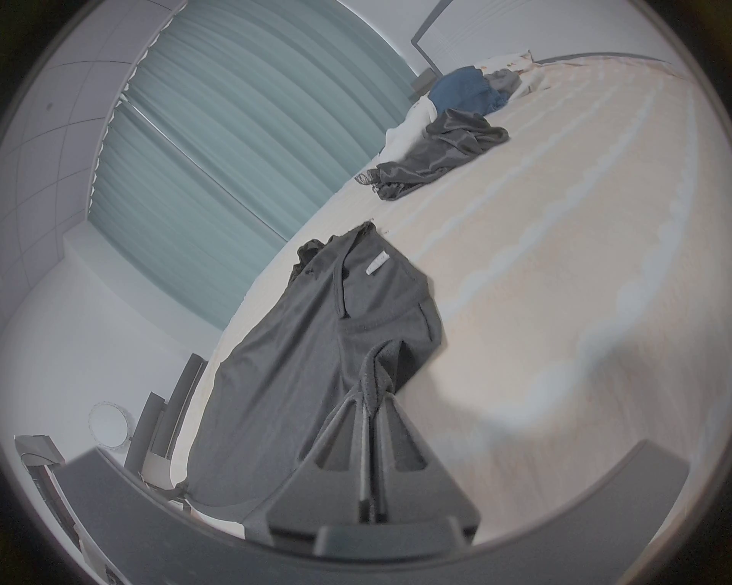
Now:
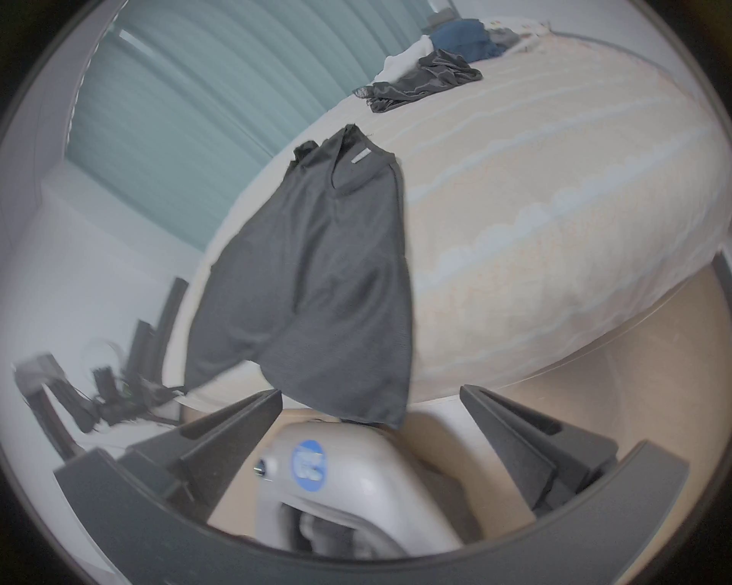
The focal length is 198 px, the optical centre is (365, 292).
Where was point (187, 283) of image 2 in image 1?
[203, 364]
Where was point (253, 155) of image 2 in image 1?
[265, 238]
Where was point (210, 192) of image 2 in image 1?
[225, 273]
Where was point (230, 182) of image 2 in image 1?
[244, 263]
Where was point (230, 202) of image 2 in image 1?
[246, 283]
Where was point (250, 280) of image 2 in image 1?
[249, 444]
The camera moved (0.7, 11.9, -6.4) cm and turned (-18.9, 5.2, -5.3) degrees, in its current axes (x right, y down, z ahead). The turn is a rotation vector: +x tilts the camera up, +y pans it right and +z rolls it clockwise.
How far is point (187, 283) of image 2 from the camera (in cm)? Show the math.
Match in image 1: (203, 364)
Lens distortion: too large to triangulate
Estimated depth ≈ 184.5 cm
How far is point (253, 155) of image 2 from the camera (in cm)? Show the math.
Match in image 1: (265, 238)
Lens distortion: too large to triangulate
Estimated depth ≈ 137.3 cm
